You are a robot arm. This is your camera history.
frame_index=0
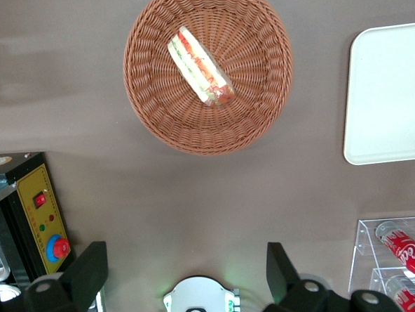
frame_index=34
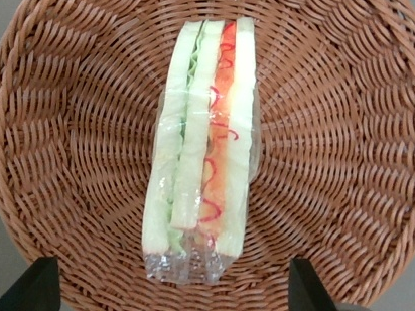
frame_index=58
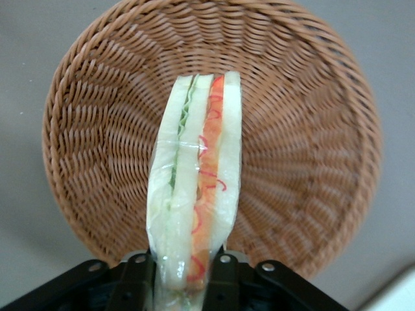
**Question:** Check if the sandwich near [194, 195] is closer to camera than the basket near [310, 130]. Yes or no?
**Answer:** Yes.

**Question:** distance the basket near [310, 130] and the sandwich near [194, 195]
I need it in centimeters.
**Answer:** It's about 15.9 cm.

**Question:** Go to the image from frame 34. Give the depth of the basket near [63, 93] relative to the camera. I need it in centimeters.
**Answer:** About 28.0 cm from the camera.

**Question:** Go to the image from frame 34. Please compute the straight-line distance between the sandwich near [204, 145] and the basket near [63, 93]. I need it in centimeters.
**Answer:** Approximately 13.7 cm.

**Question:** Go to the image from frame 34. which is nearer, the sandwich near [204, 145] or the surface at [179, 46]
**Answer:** Pretty sure it's the sandwich near [204, 145].

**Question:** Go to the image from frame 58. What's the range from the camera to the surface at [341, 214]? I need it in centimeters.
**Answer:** Roughly 22.2 cm.

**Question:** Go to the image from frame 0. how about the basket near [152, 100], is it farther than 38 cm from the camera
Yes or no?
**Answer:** Yes.

